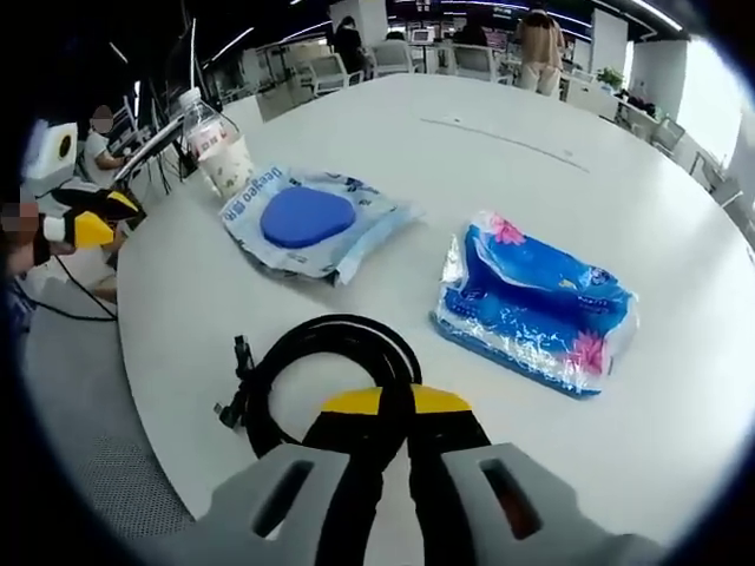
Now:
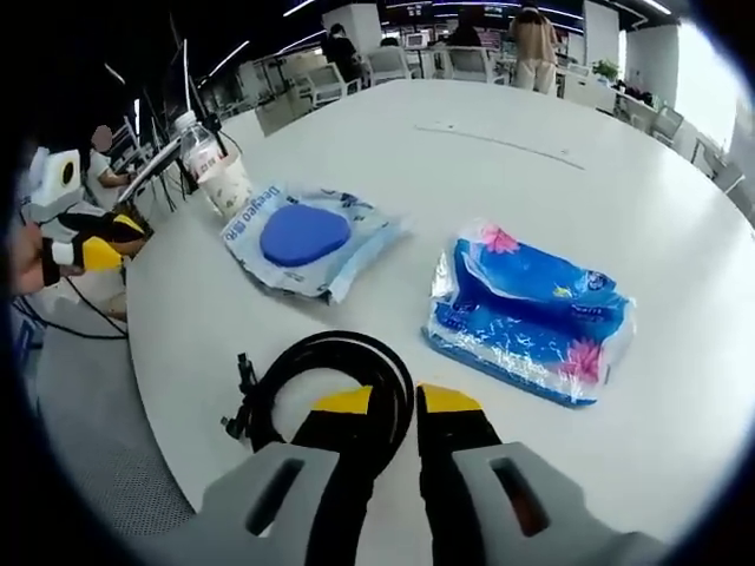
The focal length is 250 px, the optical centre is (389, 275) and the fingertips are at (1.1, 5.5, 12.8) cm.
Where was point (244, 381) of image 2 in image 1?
[241, 365]
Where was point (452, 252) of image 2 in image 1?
[463, 238]
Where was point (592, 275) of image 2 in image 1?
[595, 271]
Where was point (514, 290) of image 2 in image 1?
[524, 279]
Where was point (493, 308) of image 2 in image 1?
[502, 296]
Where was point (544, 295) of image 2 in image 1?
[552, 285]
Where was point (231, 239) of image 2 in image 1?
[230, 220]
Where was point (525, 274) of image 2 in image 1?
[533, 264]
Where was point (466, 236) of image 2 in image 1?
[476, 224]
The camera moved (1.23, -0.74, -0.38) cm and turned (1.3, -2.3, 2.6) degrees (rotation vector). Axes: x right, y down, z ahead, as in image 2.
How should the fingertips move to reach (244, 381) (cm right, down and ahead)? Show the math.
Same point in image 1: (241, 365)
Lens distortion: too large to triangulate
Depth by eye ≈ 13.5 cm
Right of the camera ≈ -9.6 cm
Down from the camera ≈ 7.1 cm
From the fingertips = (right, down, depth) - fingertips = (-9.6, 7.1, 13.5) - (1.1, 5.5, 12.8) = (-10.7, 1.6, 0.7) cm
Between the fingers? no
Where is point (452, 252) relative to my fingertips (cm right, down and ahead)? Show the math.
Same point in image 1: (463, 238)
Lens distortion: too large to triangulate
Depth by eye ≈ 15.5 cm
Right of the camera = (x - centre x) * depth / focal length = (452 - 389) * 15.5 / 250 = 3.9 cm
Down from the camera = (y - centre y) * depth / focal length = (252 - 275) * 15.5 / 250 = -1.4 cm
From the fingertips = (right, down, depth) - fingertips = (3.9, -1.4, 15.5) - (1.1, 5.5, 12.8) = (2.8, -6.9, 2.7) cm
Between the fingers? no
